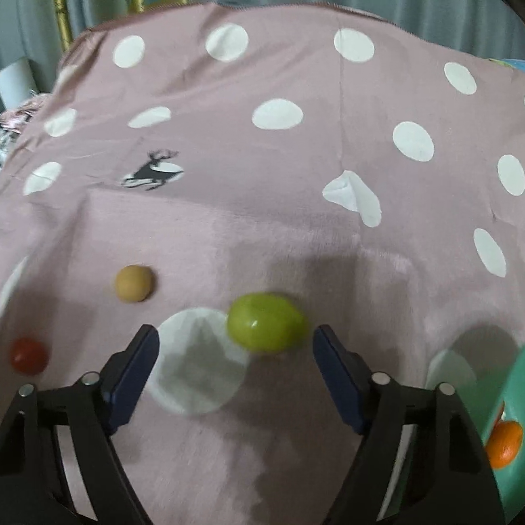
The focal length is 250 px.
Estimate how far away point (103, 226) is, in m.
0.18
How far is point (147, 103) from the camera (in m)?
0.34
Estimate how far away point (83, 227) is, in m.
0.18
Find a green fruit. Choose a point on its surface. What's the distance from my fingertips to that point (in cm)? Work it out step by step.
Where the fingertips would meet: pixel (241, 331), depth ≈ 12.9 cm
Green fruit: pixel (265, 327), depth ≈ 12.6 cm
Ahead = object depth - fingertip depth = 12.6 - 12.9 = -0.3 cm
Right of the fingertips ≈ 1.2 cm
Down from the fingertips ≈ -0.3 cm
Distance = √(ahead² + right² + down²) = √((-0.3)² + 1.2² + (-0.3)²) = 1.3 cm
